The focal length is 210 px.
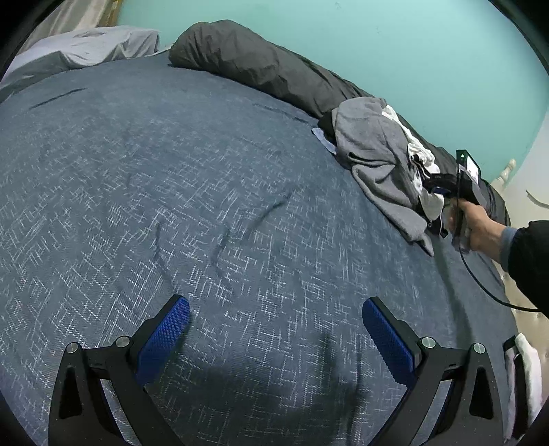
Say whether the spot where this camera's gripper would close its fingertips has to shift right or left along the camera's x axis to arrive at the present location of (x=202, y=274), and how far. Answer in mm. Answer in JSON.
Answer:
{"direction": "left", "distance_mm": 55}

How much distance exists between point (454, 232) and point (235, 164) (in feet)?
1.335

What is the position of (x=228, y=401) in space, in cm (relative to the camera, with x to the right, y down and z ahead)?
(-3.0, 11.1, 10.1)

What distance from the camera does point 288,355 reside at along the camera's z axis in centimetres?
14.1

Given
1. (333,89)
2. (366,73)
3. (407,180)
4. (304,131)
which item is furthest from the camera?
(366,73)

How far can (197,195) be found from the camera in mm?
200

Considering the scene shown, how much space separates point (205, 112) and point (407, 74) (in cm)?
93.5

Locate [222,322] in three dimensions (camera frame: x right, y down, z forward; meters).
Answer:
(-0.037, 0.066, 0.139)

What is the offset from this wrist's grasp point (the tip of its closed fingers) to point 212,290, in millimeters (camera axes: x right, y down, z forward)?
(-47, 10, 20)

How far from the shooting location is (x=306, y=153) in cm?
38.6

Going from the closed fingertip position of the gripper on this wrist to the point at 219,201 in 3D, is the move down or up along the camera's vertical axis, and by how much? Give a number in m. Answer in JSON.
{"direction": "up", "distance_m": 0.063}

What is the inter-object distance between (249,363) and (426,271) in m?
0.351

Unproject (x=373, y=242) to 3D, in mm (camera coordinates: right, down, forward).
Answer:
(147, 18, 292)

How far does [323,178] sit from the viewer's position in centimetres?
34.6

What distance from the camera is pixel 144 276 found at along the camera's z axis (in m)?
0.131

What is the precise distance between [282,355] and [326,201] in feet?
0.734

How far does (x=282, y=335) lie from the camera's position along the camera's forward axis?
0.151 metres

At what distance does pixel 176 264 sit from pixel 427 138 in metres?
1.158

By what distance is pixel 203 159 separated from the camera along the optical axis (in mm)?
239

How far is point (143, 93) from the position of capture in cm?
30.9

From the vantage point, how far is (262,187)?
0.251 meters

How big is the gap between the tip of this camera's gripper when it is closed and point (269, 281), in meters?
0.047

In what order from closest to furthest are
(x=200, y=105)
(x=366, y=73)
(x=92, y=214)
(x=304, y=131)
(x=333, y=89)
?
(x=92, y=214) < (x=200, y=105) < (x=304, y=131) < (x=333, y=89) < (x=366, y=73)

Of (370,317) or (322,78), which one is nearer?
(370,317)

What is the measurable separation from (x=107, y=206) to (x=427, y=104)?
118.2 cm

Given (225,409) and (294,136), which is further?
(294,136)

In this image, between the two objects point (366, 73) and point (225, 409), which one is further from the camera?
point (366, 73)
